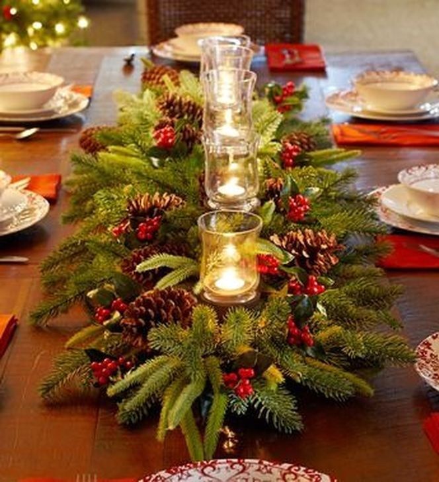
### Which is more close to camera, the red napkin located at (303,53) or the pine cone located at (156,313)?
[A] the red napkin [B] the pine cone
[B]

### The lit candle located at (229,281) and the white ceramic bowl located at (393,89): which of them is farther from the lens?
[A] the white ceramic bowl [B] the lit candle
[A]

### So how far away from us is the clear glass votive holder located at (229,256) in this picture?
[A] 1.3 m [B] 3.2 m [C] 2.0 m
[C]

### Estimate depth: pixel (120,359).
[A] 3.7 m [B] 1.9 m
[B]

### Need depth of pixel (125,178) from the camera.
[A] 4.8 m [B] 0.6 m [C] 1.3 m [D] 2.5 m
[D]

